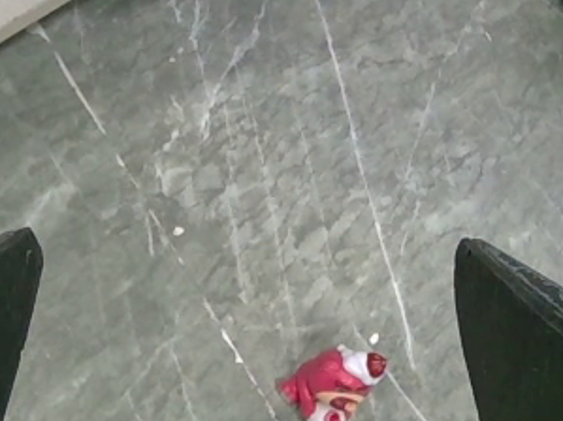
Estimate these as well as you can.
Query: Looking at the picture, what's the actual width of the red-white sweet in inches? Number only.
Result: 1.4
